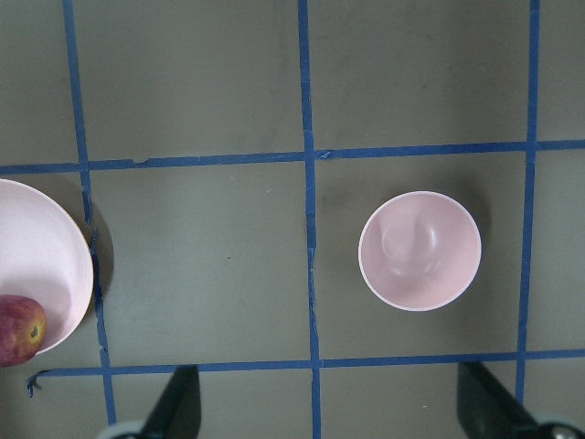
Q1. Given 700 mm, is the surface at (415, 293) nearer the camera than that? Return a boolean.
A1. true

Q2. Give me the depth of the surface at (286, 159). (in millimeters) Digits only.
A2. 448

Q3. Distance of the surface at (324, 20) from camera < 200 mm? Return a boolean.
A3. false

